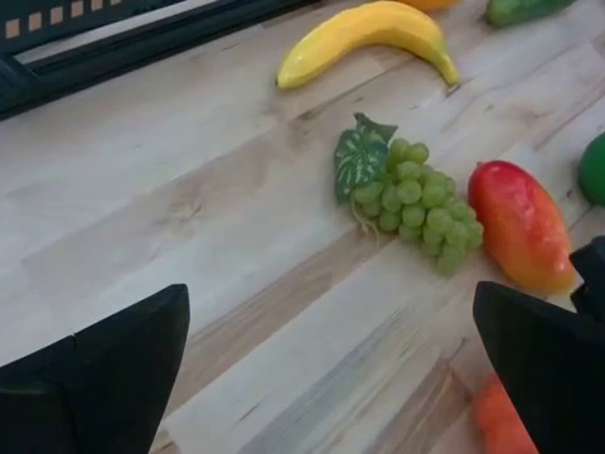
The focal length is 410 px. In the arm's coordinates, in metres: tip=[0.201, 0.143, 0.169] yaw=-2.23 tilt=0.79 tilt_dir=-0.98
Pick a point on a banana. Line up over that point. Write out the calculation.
Banana: at (382, 23)
Spot straight below the gripper: (229, 359)
Gap right in the picture ≈ 0.117 m
Gap up in the picture ≈ 0.293 m
Picture right, in the arm's axes = (cos(yaw), sin(yaw)) = (cos(-2.23), sin(-2.23)) = (-0.612, -0.790)
Picture up, in the arm's axes = (-sin(yaw), cos(yaw)) = (0.790, -0.612)
Move = gap right × picture right + gap up × picture up = 0.117 × (-0.612, -0.790) + 0.293 × (0.790, -0.612) = (0.160, -0.272) m
Target = tip + move = (0.201, 0.143) + (0.160, -0.272) = (0.361, -0.129) m
Distance to move = √(0.160² + (-0.272)²) = 0.316 m
Lined up before moving (within 0.02 m)? 0.316 ≥ 0.02, so no
